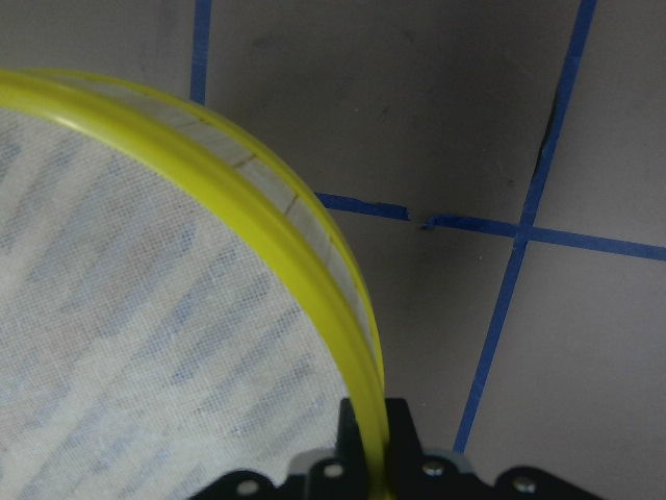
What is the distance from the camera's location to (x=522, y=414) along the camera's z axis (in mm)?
393

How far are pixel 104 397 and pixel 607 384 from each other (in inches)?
14.46

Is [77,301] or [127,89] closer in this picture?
[127,89]

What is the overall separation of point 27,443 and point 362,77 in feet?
0.870

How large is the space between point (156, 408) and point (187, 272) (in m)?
0.061

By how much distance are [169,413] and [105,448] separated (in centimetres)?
3.6

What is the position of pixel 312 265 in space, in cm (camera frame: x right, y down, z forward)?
(-0.6, 0.4, 11.5)

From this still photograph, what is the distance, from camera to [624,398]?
38.6 centimetres

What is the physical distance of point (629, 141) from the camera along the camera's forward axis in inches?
12.71

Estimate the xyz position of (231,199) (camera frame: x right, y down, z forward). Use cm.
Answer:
(-2.4, -1.1, 10.7)

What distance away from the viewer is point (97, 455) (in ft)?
0.633

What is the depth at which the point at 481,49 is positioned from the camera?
30.7 centimetres

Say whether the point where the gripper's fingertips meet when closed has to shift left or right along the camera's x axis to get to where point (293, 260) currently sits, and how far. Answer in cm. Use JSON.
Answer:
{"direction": "left", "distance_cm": 2.1}

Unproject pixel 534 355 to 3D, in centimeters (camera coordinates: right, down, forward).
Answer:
(15.2, 8.5, 37.5)

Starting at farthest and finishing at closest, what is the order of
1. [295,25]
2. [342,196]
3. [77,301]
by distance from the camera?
[342,196], [295,25], [77,301]

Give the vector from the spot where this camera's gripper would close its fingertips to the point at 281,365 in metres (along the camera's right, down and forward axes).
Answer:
(-0.031, -0.020, 0.005)

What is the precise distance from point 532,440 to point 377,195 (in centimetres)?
24.7

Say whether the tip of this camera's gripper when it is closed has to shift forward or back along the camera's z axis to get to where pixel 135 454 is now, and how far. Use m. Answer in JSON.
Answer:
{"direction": "forward", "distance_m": 0.030}

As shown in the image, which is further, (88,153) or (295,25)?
(295,25)

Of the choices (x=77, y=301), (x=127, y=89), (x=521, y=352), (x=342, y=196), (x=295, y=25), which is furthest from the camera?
(x=521, y=352)

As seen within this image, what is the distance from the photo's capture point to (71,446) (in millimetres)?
192

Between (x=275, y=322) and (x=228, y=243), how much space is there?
31 mm

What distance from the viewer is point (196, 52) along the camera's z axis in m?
0.311

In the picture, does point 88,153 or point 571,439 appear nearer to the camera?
point 88,153

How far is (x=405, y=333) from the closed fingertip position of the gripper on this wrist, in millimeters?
216

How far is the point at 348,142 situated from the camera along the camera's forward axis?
1.074 feet

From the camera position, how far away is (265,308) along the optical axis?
0.157 metres
